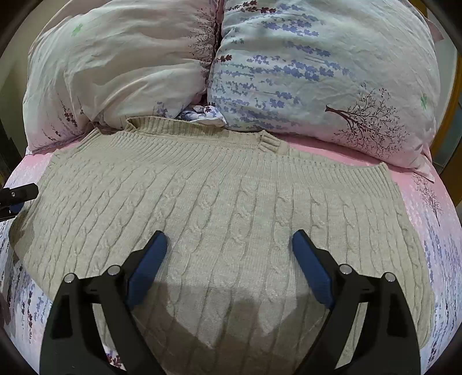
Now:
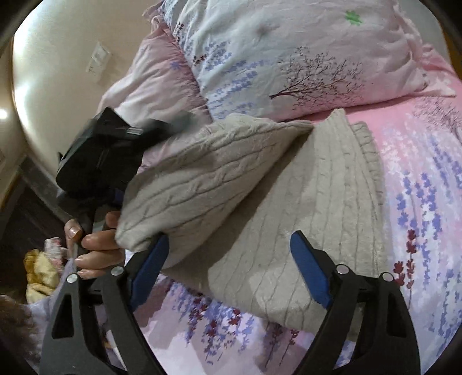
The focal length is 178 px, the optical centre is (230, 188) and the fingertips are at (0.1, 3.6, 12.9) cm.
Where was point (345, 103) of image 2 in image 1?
[376, 154]
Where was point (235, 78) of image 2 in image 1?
[301, 60]
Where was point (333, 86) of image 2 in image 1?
[382, 137]
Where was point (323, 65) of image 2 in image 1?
[389, 117]
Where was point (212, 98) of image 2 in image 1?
[241, 60]
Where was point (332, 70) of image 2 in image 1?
[391, 125]
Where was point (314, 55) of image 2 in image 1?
[389, 104]
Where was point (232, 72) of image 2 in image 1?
[303, 52]
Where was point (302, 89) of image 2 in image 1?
[360, 123]
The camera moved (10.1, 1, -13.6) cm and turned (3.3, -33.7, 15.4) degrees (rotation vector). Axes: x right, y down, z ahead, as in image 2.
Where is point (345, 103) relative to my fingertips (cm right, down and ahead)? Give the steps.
Same point in image 1: (376, 154)
Lens distortion: too large to triangulate
Estimated depth ≈ 18.5 cm
Right of the camera ≈ 15.8 cm
Down from the camera ≈ -11.6 cm
Offset = (right, down, depth) − fingertips = (15.8, -11.6, 18.5) − (0.1, 3.6, 12.9) = (15.7, -15.2, 5.6) cm
Is that point where the fingertips would close? no
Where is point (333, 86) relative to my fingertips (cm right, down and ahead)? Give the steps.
Same point in image 1: (382, 137)
Lens distortion: too large to triangulate
Estimated depth ≈ 17.1 cm
Right of the camera ≈ 13.3 cm
Down from the camera ≈ -13.1 cm
Offset = (right, down, depth) − fingertips = (13.3, -13.1, 17.1) − (0.1, 3.6, 12.9) = (13.2, -16.7, 4.2) cm
Is that point where the fingertips would close? no
